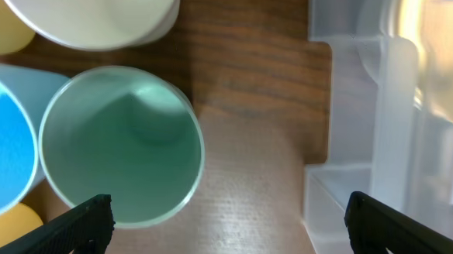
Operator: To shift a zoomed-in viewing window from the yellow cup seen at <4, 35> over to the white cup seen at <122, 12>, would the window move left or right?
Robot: right
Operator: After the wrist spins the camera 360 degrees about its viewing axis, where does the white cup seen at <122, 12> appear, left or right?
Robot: left
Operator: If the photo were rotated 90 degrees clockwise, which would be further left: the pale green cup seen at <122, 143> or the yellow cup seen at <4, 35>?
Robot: the pale green cup
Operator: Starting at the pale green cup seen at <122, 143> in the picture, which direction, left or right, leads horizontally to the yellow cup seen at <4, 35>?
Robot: left
